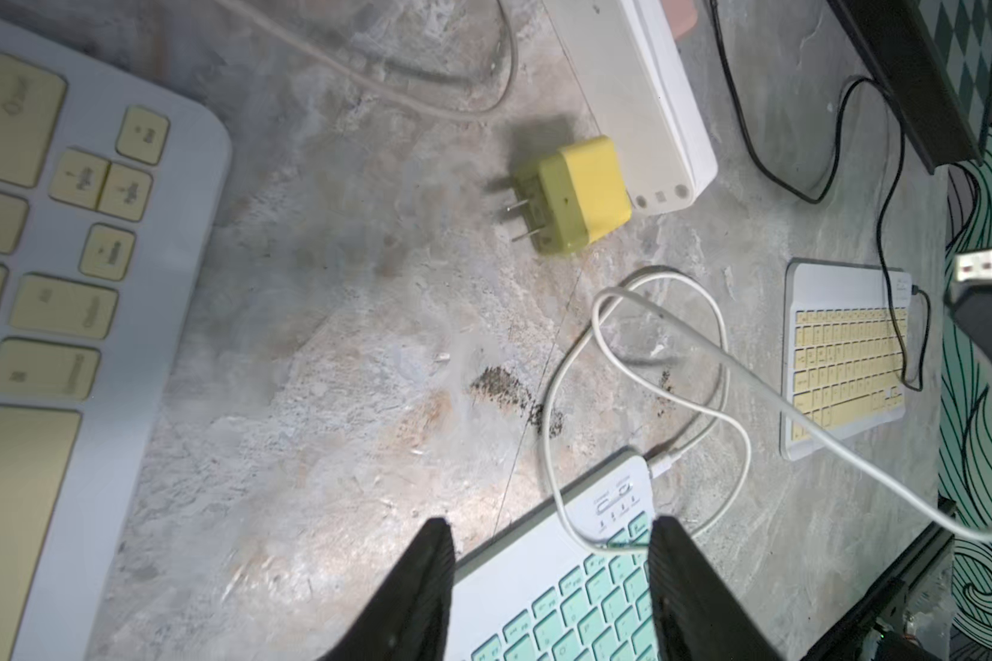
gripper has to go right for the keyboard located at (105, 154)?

No

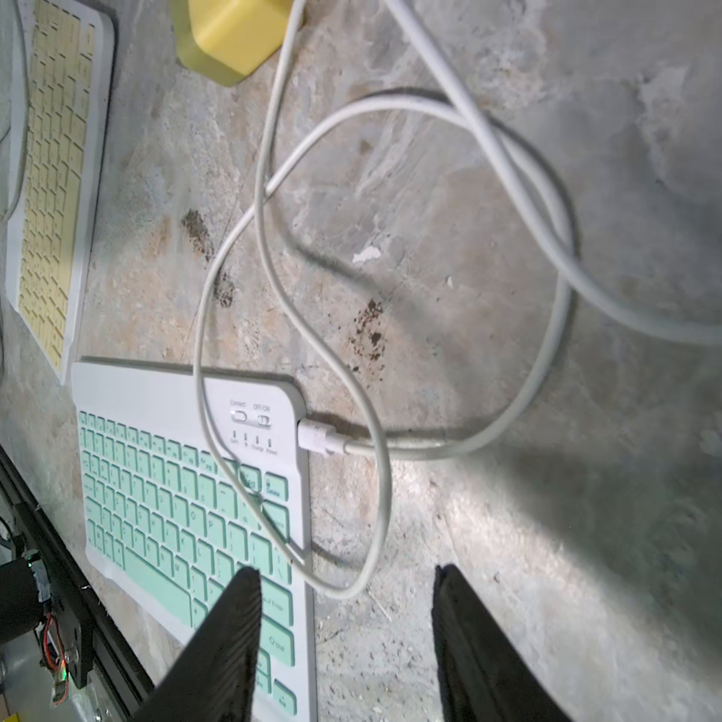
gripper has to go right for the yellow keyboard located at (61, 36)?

No

